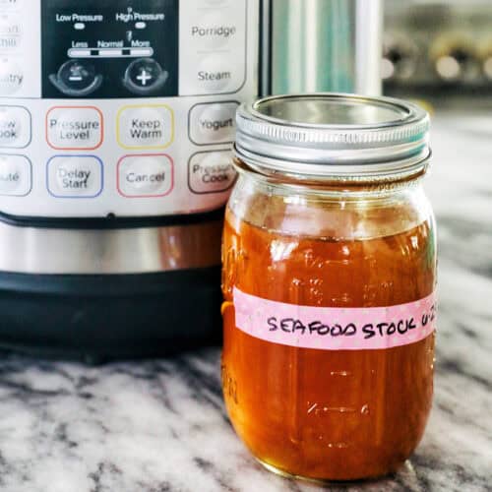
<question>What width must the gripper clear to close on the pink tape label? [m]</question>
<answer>0.016m</answer>
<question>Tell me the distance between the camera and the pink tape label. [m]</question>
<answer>0.551m</answer>
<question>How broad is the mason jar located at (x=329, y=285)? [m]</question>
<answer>0.081m</answer>
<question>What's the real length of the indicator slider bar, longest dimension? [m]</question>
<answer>0.035m</answer>
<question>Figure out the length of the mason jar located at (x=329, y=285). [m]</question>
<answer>0.145m</answer>
